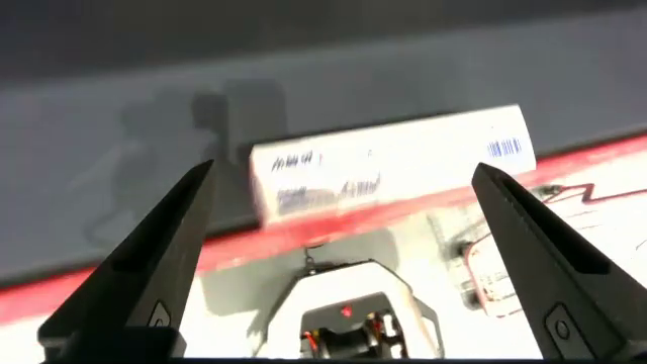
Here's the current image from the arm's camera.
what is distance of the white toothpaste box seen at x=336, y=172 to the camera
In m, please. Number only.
0.197
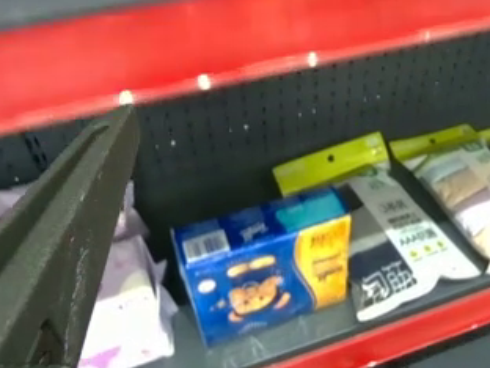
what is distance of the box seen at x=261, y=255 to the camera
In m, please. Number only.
0.474
